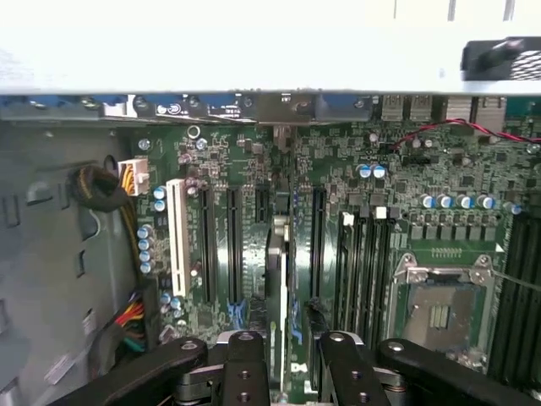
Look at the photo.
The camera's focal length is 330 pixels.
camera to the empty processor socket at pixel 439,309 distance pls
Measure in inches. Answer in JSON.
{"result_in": 10.0}

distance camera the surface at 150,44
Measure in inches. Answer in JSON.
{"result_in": 3.2}

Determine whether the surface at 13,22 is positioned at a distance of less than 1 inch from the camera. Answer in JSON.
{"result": false}

